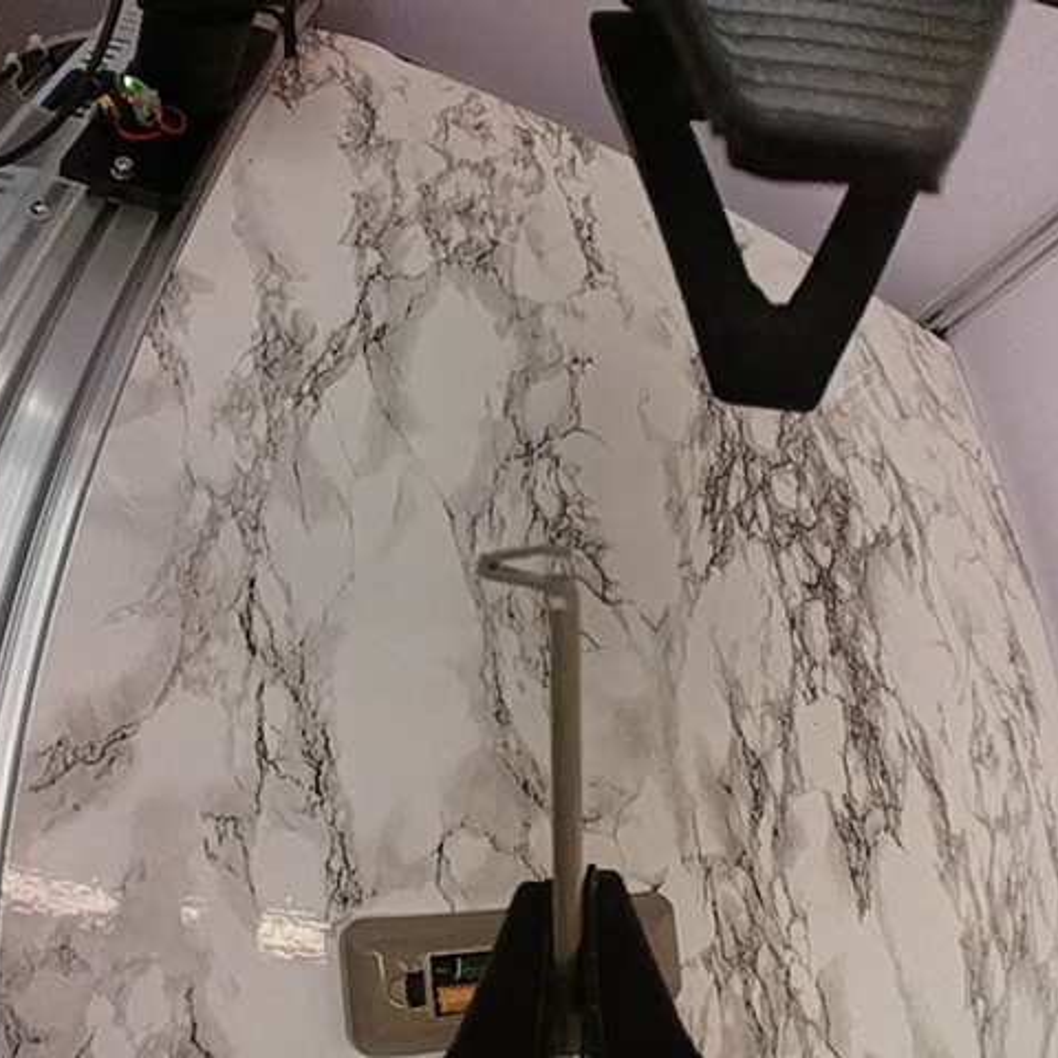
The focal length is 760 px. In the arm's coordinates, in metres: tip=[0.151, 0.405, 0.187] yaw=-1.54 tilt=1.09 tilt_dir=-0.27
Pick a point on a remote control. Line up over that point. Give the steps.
Remote control: pixel (391, 973)
Going straight down, the gripper lands at: (297, 912)
Error right in the picture ≈ 0.026 m
Error up in the picture ≈ -0.018 m
Picture right, in the arm's axes = (cos(yaw), sin(yaw)) = (cos(-1.54), sin(-1.54)) = (0.031, -1.000)
Picture up, in the arm's axes = (-sin(yaw), cos(yaw)) = (1.000, 0.031)
Move = error right × picture right + error up × picture up = 0.026 × (0.031, -1.000) + (-0.018) × (1.000, 0.031) = (-0.017, -0.027) m
New position = tip + move = (0.151, 0.405) + (-0.017, -0.027) = (0.134, 0.378) m
Distance to move = √((-0.017)² + (-0.027)²) = 0.032 m
Lined up already (within 0.02 m)? 0.032 ≥ 0.02, so no
